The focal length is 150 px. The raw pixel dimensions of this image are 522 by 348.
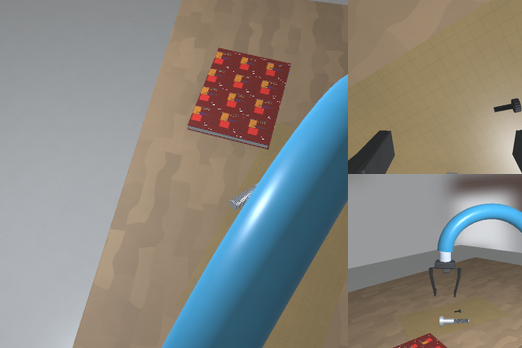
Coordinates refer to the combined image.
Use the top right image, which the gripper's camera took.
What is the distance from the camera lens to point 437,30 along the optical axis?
14.7 cm

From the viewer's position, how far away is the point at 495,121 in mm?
161

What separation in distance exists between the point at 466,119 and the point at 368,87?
0.113 m

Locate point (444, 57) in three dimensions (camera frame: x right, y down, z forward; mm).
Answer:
(10, -29, 152)

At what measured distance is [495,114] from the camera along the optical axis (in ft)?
0.521

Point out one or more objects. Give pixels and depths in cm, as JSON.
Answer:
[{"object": "bolt", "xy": [514, 106], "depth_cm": 14.2}]

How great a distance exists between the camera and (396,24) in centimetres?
15.2

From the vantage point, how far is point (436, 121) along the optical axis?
0.174 meters

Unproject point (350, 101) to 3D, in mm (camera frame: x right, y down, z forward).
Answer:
(-92, 17, 185)

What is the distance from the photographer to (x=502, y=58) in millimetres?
141

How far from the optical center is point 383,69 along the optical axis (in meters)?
0.167

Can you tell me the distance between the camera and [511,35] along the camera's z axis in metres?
0.134

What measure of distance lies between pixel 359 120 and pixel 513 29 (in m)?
0.193
